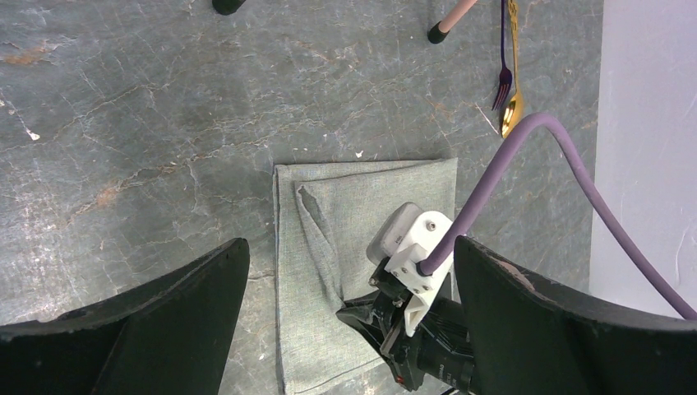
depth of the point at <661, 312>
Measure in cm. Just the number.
70.7

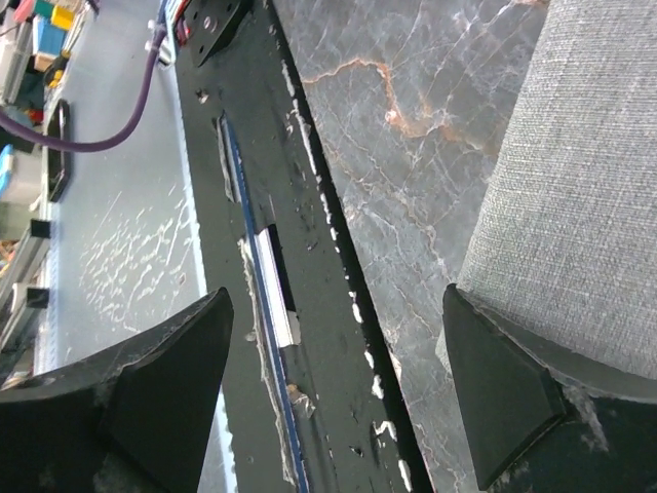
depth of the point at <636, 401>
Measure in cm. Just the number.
5.2

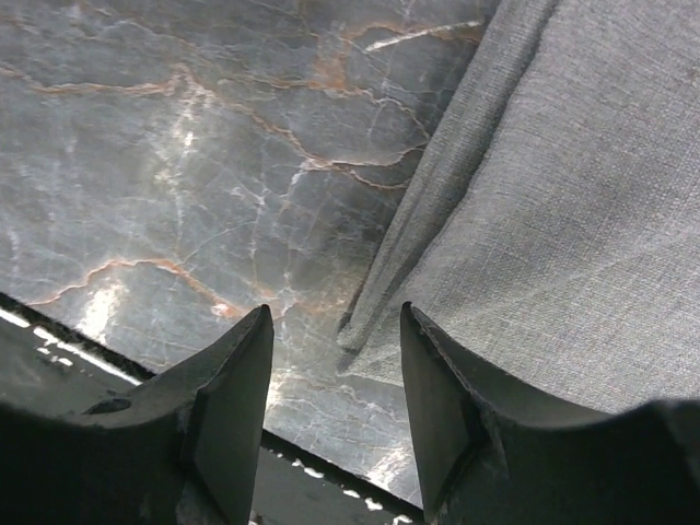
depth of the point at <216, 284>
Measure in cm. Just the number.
17.4

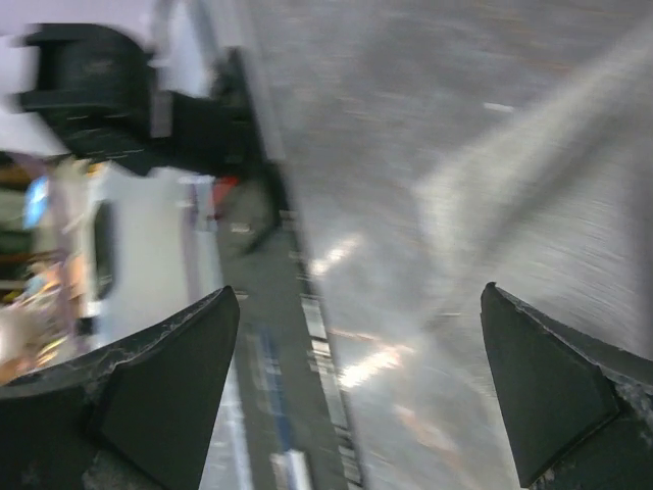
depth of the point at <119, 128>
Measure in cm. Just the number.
30.4

